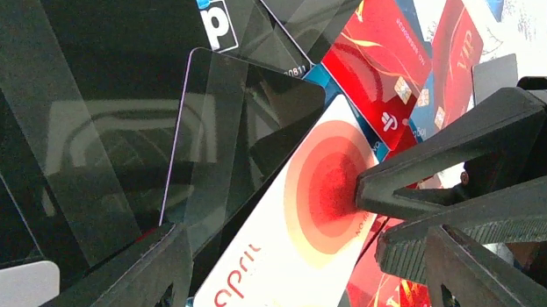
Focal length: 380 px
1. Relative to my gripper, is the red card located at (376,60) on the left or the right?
right
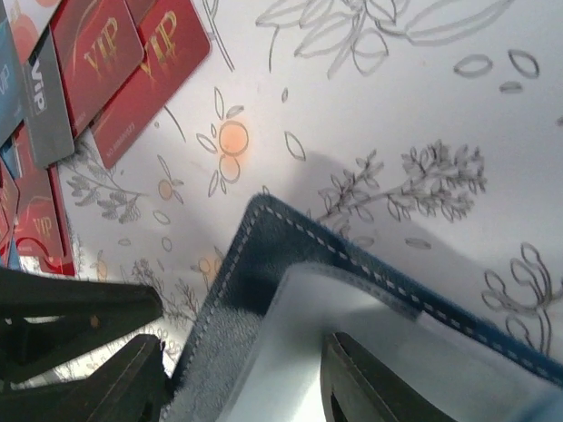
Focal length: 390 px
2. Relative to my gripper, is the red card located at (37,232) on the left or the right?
left
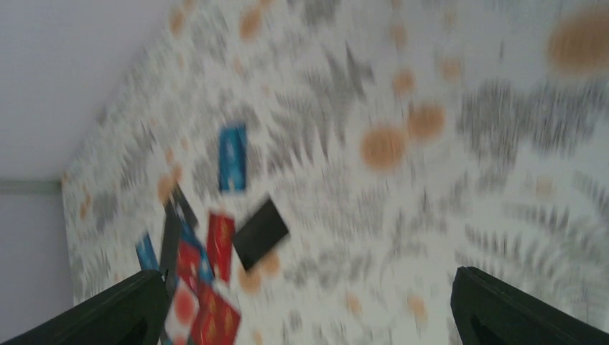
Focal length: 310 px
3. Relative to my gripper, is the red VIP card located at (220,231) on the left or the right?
left
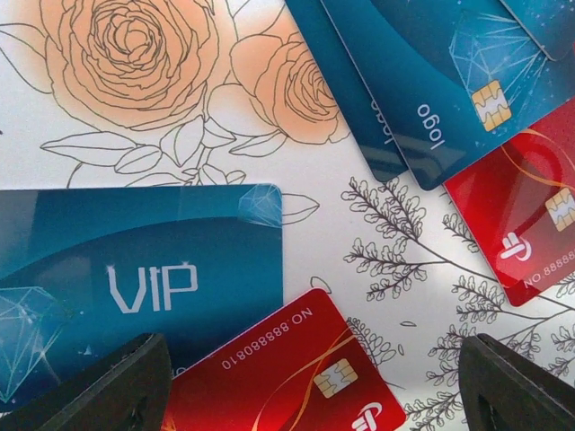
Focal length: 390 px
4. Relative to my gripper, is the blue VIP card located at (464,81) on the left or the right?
right
